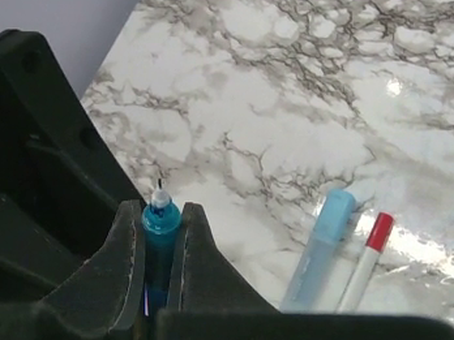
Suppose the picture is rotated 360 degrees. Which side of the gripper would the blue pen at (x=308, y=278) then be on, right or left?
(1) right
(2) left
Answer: 1
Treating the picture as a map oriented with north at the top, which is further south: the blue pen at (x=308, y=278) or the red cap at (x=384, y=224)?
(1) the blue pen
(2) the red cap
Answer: 1
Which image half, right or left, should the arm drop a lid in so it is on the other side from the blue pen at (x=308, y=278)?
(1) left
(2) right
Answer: 1
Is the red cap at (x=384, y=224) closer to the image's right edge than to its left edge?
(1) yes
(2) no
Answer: 1
